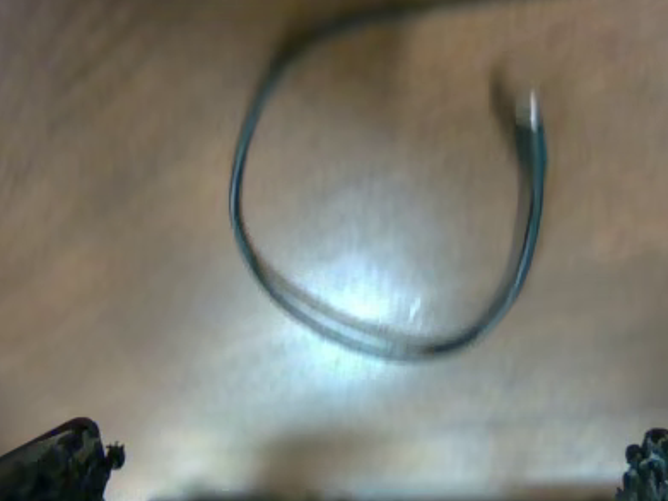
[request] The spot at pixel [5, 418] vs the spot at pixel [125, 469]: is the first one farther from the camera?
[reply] yes
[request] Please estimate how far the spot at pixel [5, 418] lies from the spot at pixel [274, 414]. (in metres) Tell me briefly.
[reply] From the spot at pixel [5, 418] to the spot at pixel [274, 414] it is 0.528 m.
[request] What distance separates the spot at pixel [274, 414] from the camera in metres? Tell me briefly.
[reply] The depth of the spot at pixel [274, 414] is 0.388 m.
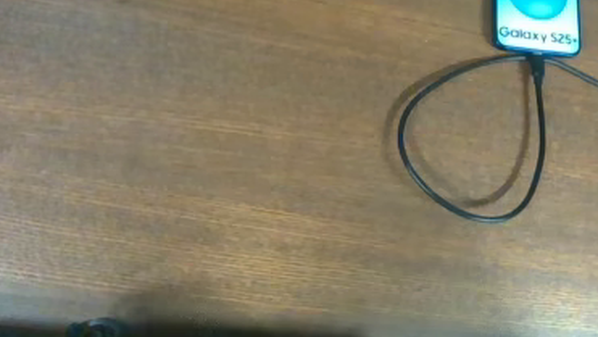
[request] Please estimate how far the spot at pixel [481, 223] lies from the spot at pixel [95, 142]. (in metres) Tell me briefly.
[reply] From the spot at pixel [481, 223] to the spot at pixel [95, 142] it is 0.280 m.
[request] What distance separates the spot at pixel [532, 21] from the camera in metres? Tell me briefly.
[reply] The depth of the spot at pixel [532, 21] is 0.400 m.
